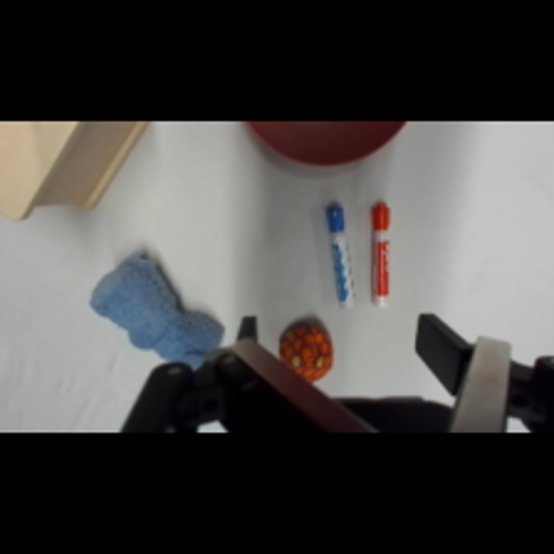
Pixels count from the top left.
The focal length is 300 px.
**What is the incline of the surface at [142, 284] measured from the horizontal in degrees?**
61

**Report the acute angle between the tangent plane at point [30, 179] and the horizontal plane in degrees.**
1

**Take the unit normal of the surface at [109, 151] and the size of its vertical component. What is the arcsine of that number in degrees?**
3

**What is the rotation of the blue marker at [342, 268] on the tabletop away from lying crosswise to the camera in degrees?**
80

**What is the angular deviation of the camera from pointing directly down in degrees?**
15

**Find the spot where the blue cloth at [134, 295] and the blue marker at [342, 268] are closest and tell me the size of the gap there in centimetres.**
14

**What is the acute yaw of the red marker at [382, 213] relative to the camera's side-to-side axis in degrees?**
85

